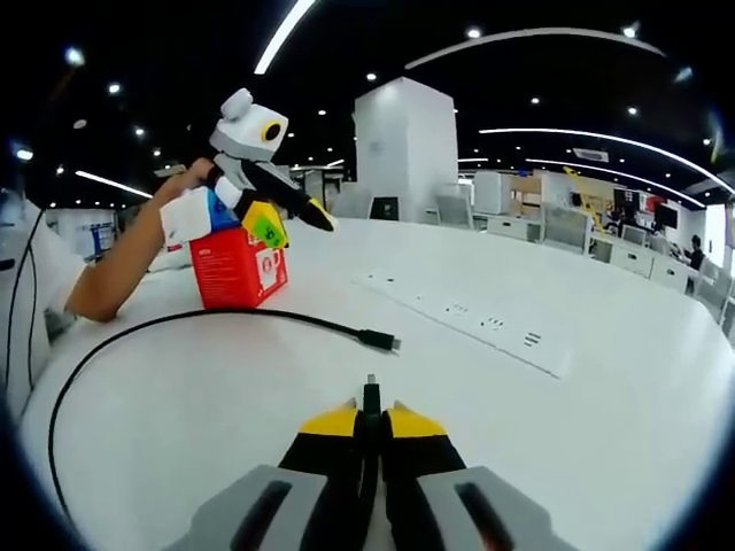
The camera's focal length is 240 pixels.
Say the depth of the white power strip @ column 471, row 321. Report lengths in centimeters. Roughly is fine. 21
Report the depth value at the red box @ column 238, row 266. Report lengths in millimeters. 234
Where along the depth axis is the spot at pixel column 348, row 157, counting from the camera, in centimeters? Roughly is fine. 476
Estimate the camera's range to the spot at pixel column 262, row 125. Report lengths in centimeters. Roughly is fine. 19
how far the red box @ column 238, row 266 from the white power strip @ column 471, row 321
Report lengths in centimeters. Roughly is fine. 24
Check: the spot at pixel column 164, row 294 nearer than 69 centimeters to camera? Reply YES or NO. YES
